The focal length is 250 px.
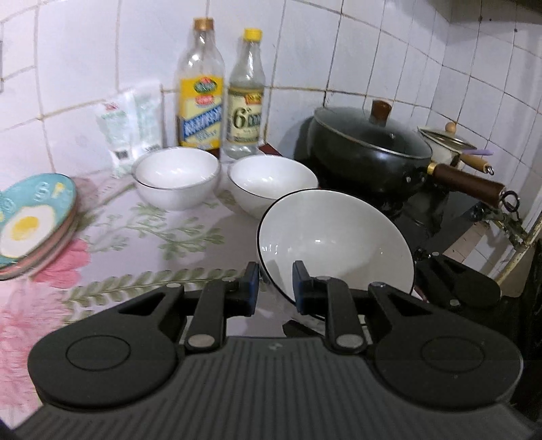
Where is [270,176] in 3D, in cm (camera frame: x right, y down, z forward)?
(-0.4, -4.9, 37.0)

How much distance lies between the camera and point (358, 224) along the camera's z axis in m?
0.209

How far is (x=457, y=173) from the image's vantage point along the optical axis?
280 mm

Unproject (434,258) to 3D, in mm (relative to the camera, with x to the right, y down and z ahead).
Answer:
(138, 42, 181)

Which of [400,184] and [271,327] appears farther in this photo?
[400,184]

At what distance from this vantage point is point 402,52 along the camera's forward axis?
0.589 m

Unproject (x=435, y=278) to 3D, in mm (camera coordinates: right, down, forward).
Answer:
(126, 53, 160)

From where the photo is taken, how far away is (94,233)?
272 millimetres

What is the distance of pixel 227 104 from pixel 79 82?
0.910 ft

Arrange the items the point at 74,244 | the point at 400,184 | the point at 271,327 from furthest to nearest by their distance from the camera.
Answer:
1. the point at 400,184
2. the point at 74,244
3. the point at 271,327

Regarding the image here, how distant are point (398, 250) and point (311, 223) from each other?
0.077 metres

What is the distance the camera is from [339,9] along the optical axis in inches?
16.70

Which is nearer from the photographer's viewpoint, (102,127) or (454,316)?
(454,316)

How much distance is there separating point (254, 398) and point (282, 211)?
156 millimetres

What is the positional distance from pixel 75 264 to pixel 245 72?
0.395m

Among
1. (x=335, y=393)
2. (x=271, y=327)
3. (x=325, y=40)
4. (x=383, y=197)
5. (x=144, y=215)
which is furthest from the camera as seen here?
(x=325, y=40)

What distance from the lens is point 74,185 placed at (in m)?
0.269

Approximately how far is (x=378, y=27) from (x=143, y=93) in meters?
0.597

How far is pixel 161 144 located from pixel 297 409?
1.442 ft

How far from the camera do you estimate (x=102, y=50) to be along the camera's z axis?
10.78 inches

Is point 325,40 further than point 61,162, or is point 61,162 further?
point 325,40

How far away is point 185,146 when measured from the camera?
0.405m

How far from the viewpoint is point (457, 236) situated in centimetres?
54.1
